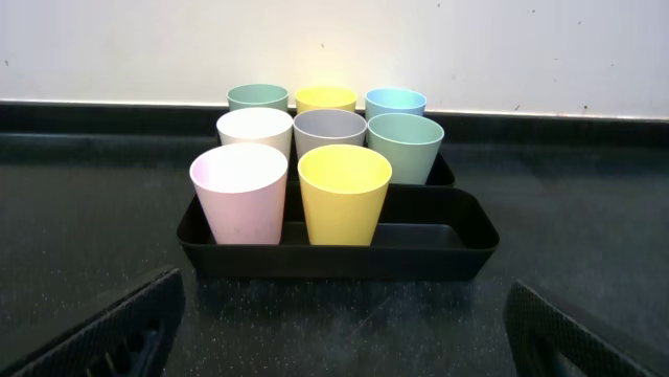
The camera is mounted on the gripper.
The camera sees the tray at pixel (423,213) at a depth of 337 mm.
The yellow cup at pixel (345,171) has a depth from the camera of 302 mm.
The z-distance from the camera to the pink cup at pixel (237,171) is 294 mm.
